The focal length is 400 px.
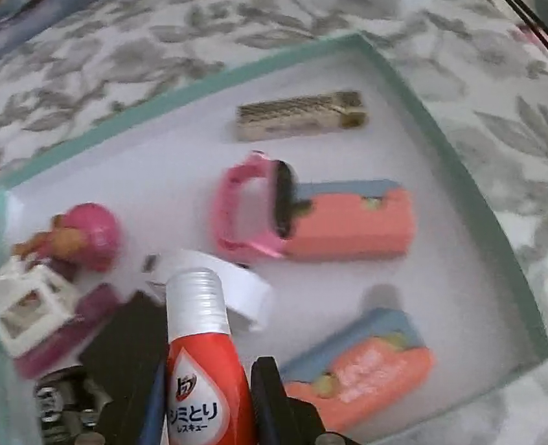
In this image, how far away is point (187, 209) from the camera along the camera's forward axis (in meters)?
0.24

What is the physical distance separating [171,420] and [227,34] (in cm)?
31.7

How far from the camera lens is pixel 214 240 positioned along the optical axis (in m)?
0.23

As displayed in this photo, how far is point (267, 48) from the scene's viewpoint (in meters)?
0.31

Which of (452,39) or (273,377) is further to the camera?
(452,39)

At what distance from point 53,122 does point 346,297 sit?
0.29 meters

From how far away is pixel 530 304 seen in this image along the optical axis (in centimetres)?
16.1

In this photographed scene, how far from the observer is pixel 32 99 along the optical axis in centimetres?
34.3

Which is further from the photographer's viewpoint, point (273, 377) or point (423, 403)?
point (423, 403)

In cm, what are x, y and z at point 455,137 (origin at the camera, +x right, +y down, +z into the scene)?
(12.1, -5.7, 24.1)

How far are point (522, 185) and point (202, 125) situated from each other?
0.22 meters

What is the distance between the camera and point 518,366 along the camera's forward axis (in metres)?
0.17

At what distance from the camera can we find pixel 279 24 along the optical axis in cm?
31.9

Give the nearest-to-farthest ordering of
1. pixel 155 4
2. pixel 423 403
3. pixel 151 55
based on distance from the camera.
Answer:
pixel 423 403 < pixel 151 55 < pixel 155 4

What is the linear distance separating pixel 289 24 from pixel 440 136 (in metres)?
0.18

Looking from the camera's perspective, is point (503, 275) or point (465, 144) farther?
point (465, 144)

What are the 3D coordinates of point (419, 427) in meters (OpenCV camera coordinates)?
(0.075, 0.096, 0.167)

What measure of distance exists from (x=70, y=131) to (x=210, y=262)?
21.8cm

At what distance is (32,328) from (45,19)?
424 mm

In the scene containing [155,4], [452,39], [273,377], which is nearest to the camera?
[273,377]

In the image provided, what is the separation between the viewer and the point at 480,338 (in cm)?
18.1

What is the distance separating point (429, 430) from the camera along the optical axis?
0.17 m

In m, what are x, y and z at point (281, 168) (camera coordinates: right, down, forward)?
(0.004, -0.028, 0.203)
